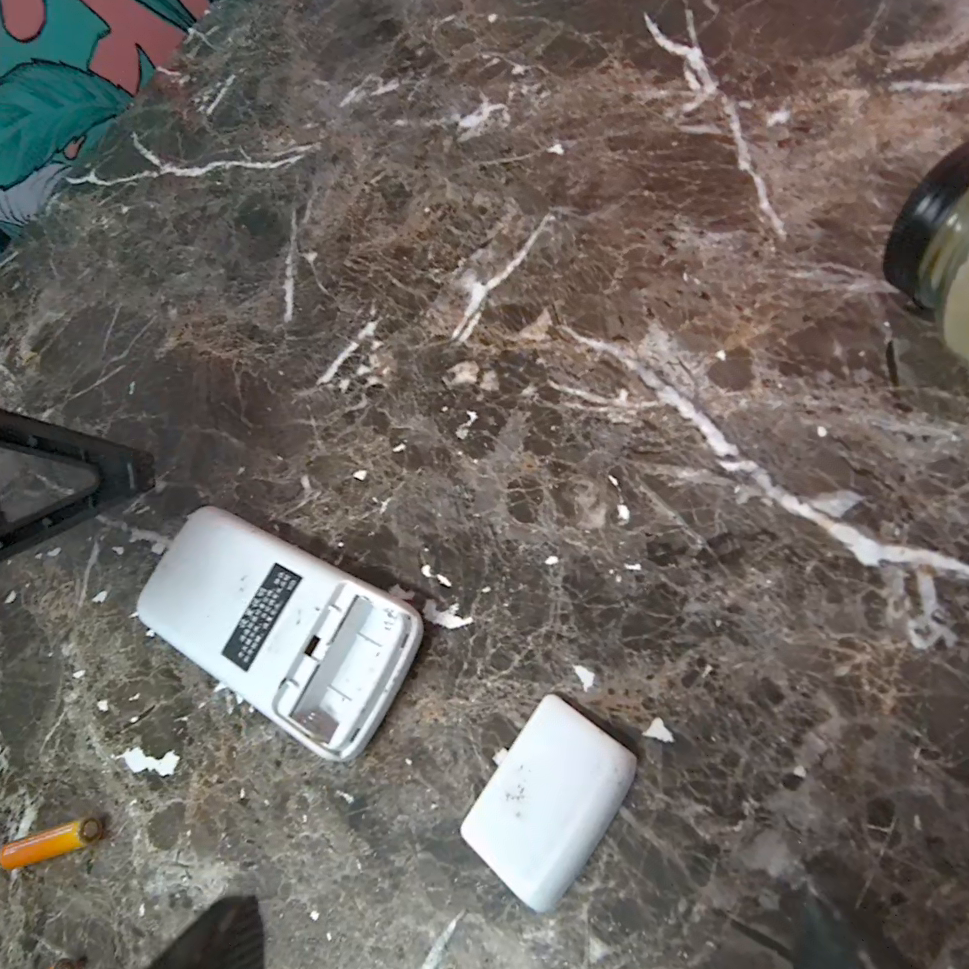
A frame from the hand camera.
Prompt: Estimate the distance between the fingertips and the small white battery cover near column 540, row 816. I need it in centimetres.
Response: 10.2 centimeters

